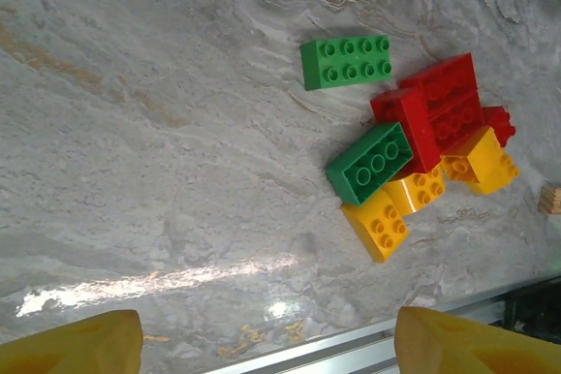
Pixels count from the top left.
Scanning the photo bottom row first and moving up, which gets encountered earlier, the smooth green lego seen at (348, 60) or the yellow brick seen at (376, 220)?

The yellow brick

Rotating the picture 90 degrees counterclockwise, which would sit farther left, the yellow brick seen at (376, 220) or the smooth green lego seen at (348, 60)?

The smooth green lego

